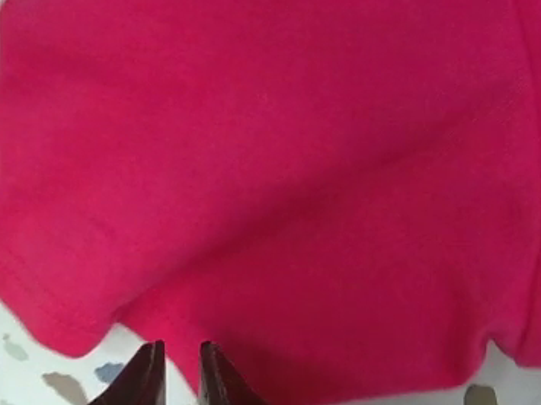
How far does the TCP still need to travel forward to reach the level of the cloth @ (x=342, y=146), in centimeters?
It's 2.0cm.
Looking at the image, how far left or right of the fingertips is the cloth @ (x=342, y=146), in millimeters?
Close to 34mm right.
